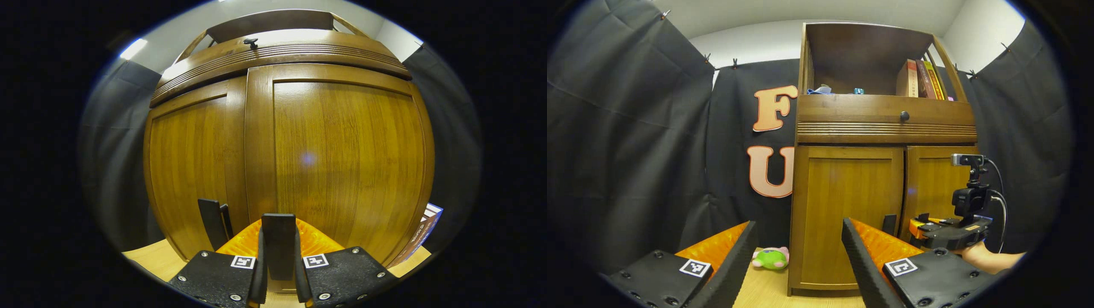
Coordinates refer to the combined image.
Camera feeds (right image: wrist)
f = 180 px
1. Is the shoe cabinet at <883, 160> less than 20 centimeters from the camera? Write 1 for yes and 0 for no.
0
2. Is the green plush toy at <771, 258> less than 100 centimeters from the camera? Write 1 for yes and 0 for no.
1
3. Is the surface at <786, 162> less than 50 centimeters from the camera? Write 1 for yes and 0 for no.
0
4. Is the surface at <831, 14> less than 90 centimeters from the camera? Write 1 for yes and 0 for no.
0
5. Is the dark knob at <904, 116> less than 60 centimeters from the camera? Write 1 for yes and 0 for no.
1
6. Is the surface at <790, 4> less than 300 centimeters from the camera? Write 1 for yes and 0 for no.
1
